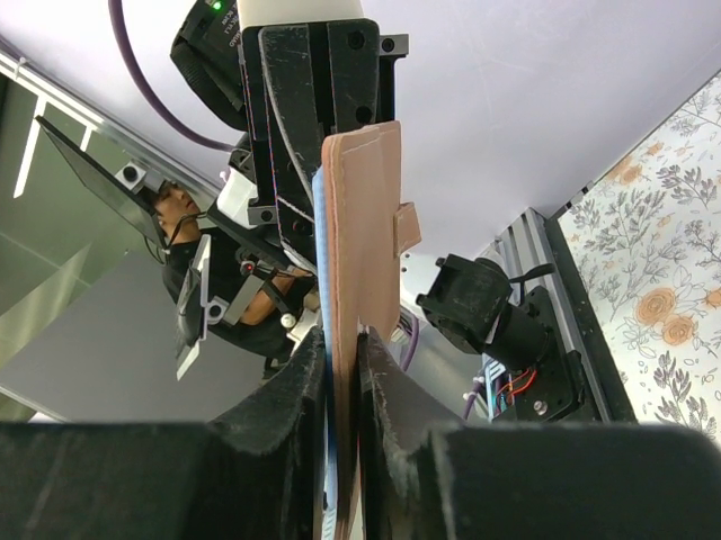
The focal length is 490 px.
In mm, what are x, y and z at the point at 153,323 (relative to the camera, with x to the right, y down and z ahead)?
(-996, 258, 2309)

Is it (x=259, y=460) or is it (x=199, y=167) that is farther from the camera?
(x=199, y=167)

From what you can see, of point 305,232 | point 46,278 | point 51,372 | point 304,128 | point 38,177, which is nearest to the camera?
point 304,128

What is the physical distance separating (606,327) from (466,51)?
41.8cm

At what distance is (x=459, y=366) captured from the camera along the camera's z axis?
0.70 meters

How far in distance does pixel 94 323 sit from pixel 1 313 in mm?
1856

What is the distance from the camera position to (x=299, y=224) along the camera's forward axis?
0.787ft

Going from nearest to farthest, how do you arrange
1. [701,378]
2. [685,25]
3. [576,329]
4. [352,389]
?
[352,389], [701,378], [576,329], [685,25]

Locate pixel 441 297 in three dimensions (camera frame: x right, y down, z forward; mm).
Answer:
(82, 28, 502)

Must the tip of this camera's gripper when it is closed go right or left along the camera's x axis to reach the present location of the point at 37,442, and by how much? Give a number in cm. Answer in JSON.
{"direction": "left", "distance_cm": 1.7}

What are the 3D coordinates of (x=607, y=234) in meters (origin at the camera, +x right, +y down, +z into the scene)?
(0.287, -0.041, 0.572)

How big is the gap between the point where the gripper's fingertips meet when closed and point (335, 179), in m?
0.06

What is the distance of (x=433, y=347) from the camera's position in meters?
0.80

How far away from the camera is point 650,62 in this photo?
25.72 inches

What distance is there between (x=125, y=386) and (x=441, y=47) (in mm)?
1989

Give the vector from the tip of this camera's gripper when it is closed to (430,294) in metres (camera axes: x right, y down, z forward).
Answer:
(0.078, 0.005, 0.361)

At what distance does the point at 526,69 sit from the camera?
2.231ft

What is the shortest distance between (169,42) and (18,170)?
2.67 metres

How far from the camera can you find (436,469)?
3.4 cm

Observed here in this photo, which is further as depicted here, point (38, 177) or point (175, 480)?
point (38, 177)

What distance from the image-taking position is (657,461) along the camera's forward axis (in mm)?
32

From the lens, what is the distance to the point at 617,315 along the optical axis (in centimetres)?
48.4

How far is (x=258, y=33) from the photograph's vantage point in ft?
0.70

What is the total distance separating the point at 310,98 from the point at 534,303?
0.47 meters

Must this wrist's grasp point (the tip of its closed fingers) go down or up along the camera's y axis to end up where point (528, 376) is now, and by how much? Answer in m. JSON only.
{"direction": "down", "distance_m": 0.095}

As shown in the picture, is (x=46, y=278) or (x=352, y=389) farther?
(x=46, y=278)

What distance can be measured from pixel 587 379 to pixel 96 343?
7.214 ft
